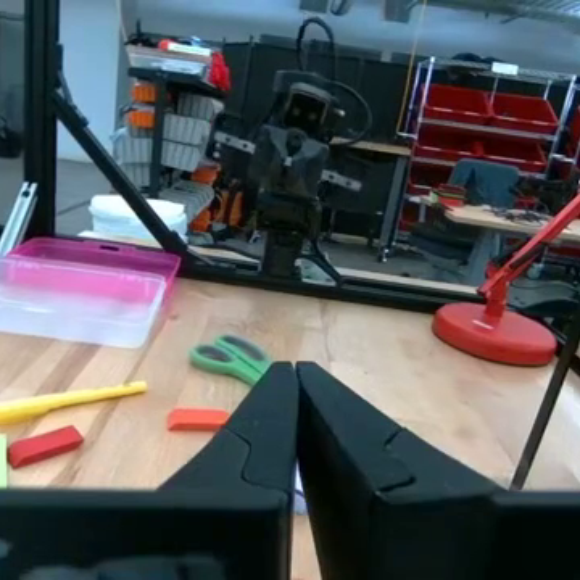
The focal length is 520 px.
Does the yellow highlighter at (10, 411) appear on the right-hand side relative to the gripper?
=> No
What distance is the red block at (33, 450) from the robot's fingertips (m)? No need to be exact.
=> 0.30 metres
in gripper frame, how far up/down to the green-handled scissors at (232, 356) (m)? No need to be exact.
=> Down: 0.18 metres
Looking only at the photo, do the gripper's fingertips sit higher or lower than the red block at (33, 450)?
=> Higher
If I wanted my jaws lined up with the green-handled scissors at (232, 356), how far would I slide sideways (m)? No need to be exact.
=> Left: 0.02 metres
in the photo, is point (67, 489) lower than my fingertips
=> Yes
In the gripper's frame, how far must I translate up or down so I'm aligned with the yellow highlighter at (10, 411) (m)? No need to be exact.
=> Down: 0.16 metres
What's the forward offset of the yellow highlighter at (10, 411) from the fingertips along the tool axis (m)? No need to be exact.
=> 0.24 metres
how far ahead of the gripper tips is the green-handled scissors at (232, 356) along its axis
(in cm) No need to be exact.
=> 37 centimetres
